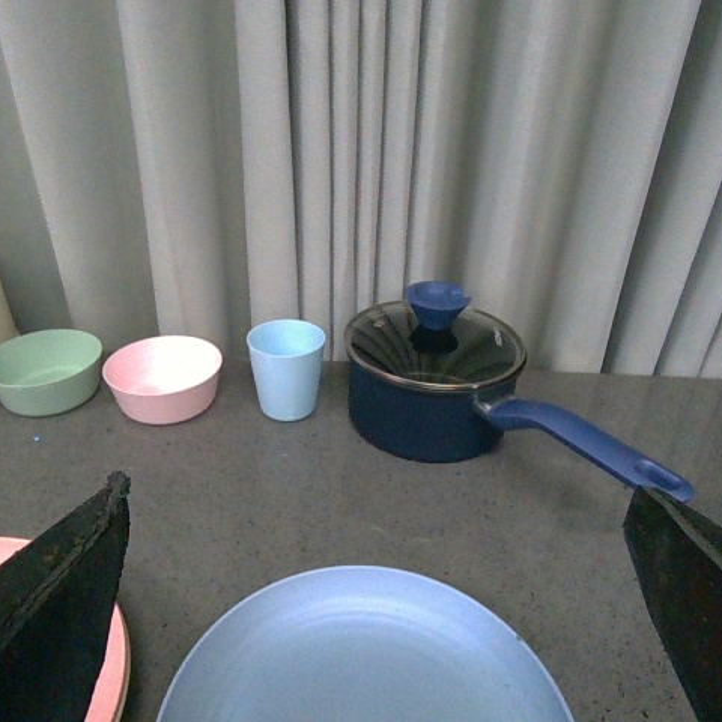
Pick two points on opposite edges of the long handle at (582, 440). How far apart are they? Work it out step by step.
Real size ≈ 16.2 cm
Edges: (492, 401), (692, 489)
Apparent size = √((692 − 492)² + (489 − 401)²) = 219 px
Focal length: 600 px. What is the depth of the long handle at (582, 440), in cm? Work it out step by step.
Distance = focal length × real size ÷ apparent size = 600 × 16.2 ÷ 219 = 44.4 cm
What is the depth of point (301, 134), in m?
0.558
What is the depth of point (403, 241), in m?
0.606
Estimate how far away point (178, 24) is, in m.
0.527
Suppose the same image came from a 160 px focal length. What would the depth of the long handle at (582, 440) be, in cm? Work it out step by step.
Distance = focal length × real size ÷ apparent size = 160 × 16.2 ÷ 219 = 11.8 cm
